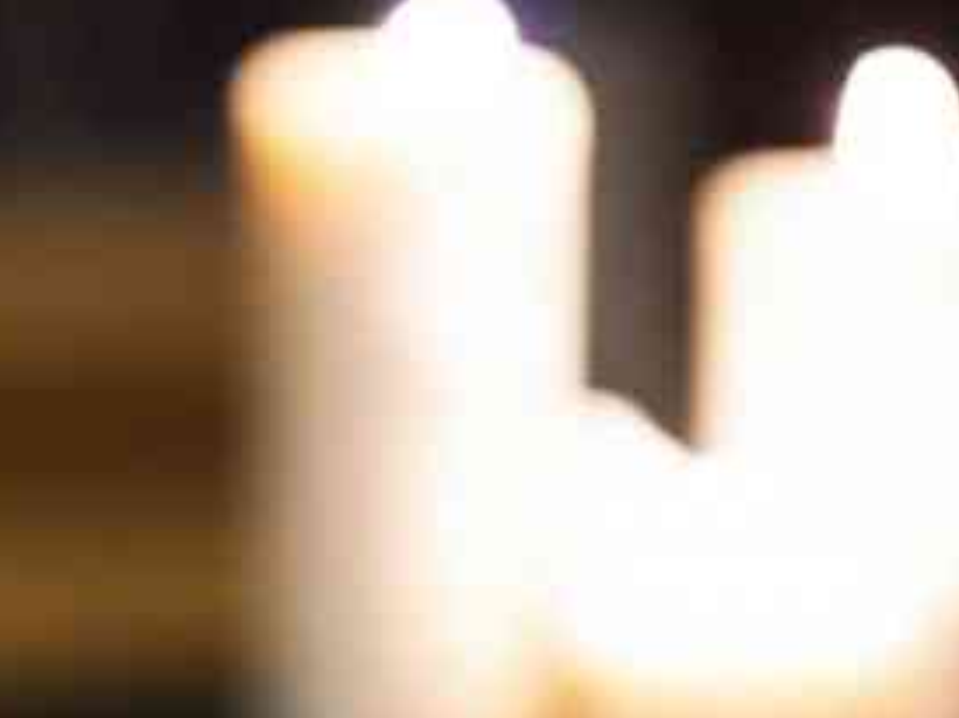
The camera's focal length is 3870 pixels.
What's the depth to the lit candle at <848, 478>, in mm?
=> 728 mm
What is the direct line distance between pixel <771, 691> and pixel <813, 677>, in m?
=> 0.009 m
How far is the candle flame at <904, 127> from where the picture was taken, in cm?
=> 70.8 cm
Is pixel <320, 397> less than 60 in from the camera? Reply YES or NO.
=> YES
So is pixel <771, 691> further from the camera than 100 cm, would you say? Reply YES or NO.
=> NO
